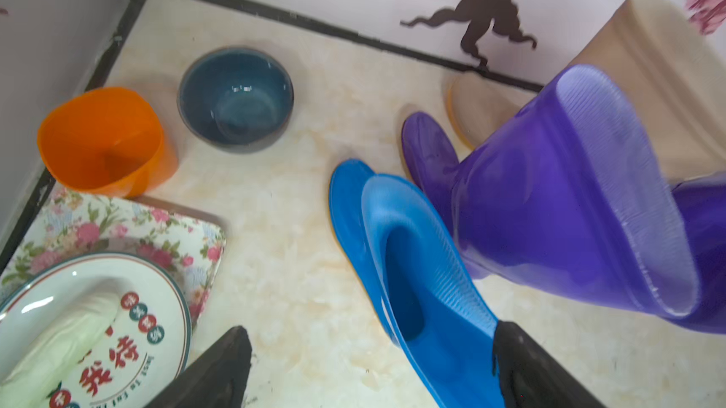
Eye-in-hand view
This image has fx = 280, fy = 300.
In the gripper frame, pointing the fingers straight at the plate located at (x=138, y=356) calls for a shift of 259 millimetres left and 219 millimetres down.
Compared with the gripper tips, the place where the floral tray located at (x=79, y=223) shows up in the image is higher.
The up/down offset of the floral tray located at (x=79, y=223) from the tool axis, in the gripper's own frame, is 111 millimetres down.
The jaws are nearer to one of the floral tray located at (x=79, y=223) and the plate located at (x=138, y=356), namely the plate.
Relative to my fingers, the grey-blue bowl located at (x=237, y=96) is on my left.
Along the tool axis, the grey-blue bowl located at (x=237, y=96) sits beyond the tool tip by 360 millimetres.
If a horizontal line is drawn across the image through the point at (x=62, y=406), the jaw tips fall above it.
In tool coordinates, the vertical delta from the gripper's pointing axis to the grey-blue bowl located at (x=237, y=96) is 8 millimetres up.
